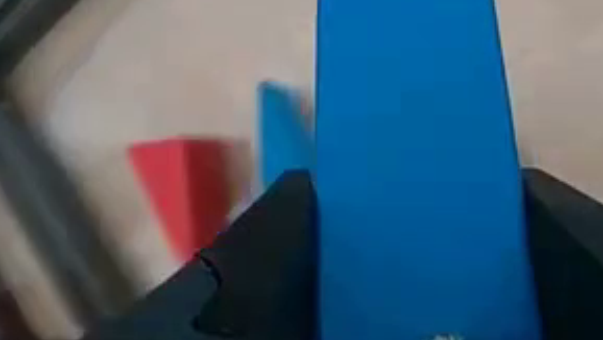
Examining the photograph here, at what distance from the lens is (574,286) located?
75 millimetres

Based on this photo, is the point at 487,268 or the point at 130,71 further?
the point at 130,71

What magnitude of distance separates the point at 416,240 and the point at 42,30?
271 millimetres

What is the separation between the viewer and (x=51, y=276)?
11.41 inches

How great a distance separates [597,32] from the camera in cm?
23.3

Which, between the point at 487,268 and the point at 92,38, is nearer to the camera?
the point at 487,268

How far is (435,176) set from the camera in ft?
0.300

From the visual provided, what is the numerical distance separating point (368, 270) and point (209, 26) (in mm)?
215

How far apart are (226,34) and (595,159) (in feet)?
0.502

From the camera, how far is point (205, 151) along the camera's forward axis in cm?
26.9

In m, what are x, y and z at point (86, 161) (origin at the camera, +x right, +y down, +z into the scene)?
(-0.095, -0.004, 0.306)

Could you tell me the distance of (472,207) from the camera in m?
0.089

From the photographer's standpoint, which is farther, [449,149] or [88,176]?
[88,176]

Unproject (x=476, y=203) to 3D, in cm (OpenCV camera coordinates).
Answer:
(2.3, 0.4, 8.9)

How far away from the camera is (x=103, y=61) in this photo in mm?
303

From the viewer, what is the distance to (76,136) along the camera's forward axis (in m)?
0.308

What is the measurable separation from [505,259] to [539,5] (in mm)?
180
